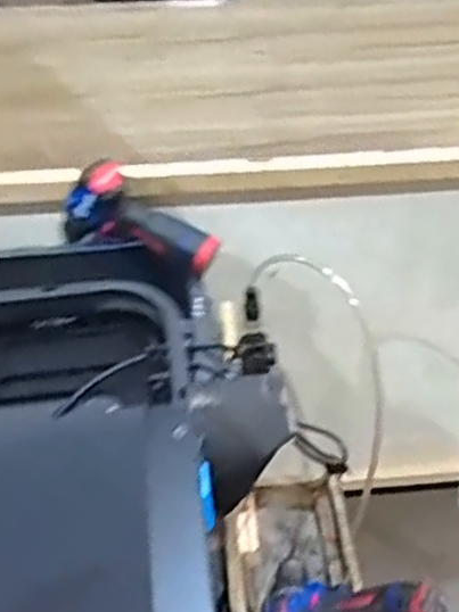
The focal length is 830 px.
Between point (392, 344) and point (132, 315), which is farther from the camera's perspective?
point (392, 344)

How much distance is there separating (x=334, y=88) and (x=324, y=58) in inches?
2.47

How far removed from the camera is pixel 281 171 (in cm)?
109.9

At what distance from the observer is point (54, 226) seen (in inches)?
44.15

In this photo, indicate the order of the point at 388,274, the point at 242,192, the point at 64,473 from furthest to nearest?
the point at 388,274
the point at 242,192
the point at 64,473

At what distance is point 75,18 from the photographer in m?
1.506

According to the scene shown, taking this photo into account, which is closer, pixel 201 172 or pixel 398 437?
pixel 201 172

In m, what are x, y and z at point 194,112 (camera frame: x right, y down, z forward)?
(-0.070, -0.391, 1.676)

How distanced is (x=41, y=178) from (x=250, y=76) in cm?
67.8

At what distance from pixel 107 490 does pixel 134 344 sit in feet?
0.479

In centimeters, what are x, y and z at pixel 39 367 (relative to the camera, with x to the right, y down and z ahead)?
(-18.1, 5.9, 80.7)

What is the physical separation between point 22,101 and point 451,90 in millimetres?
852

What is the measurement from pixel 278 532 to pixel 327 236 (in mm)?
434

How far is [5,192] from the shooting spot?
3.607ft

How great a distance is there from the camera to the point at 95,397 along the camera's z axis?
759 mm

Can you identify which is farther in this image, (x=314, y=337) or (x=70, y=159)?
(x=70, y=159)

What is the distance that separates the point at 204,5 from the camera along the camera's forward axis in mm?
1536

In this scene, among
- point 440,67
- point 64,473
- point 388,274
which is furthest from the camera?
point 440,67

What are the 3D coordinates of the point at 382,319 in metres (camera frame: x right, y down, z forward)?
(0.243, 0.021, 1.305)

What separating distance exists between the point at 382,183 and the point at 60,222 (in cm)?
43.5

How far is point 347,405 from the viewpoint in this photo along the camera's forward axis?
1393 millimetres

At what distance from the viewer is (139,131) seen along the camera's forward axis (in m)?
1.689

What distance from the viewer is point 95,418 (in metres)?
0.751
